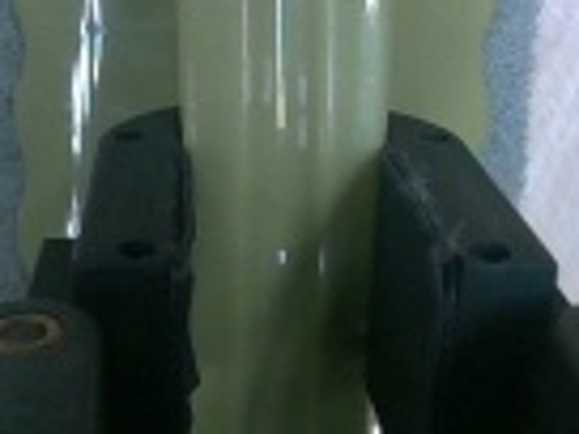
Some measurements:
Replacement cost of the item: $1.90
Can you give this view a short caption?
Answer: Gripper jaws around a shiny object
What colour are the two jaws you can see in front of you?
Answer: Black or very dark grey
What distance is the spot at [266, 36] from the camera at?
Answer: 9.3 centimeters
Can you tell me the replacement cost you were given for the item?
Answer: The replacement cost I was given is $1.90.
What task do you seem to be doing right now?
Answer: I seem to be gripping or about to grip a glossy object between my jaws.
